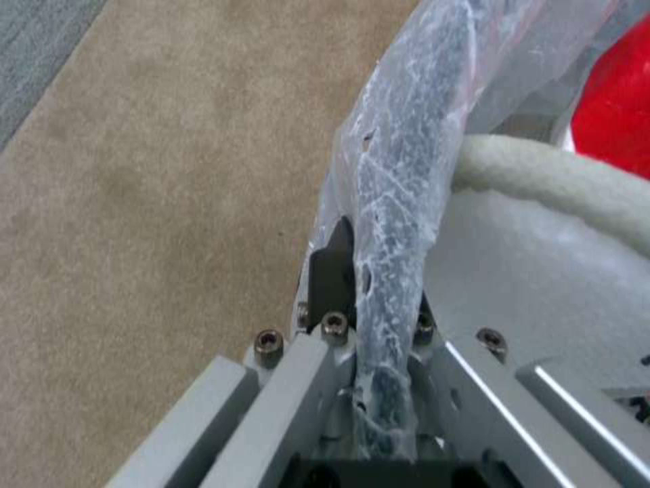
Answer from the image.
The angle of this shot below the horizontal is 63 degrees.
